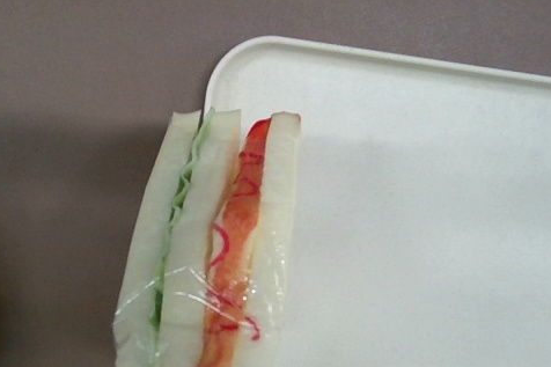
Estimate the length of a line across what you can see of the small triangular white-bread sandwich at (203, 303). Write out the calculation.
True span ≈ 4.9 cm
Endpoints: (121, 293), (281, 313)
Span in pixels = √((281 - 121)² + (313 - 293)²) = 161 px
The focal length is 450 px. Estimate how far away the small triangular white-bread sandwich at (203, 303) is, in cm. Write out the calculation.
Depth = focal length · true span / span in pixels = 450 · 4.9 / 161 = 13.7 cm
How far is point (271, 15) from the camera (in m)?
0.240
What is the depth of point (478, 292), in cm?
27.7
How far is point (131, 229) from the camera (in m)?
0.272
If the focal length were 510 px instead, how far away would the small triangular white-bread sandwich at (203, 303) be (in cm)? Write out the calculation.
Depth = focal length · true span / span in pixels = 510 · 4.9 / 161 = 15.5 cm
